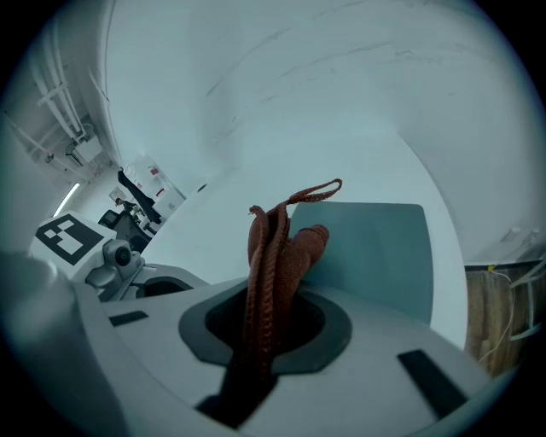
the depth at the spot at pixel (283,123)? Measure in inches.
13.0
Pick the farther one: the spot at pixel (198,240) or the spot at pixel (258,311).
spot at pixel (198,240)
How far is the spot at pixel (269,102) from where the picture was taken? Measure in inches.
11.7
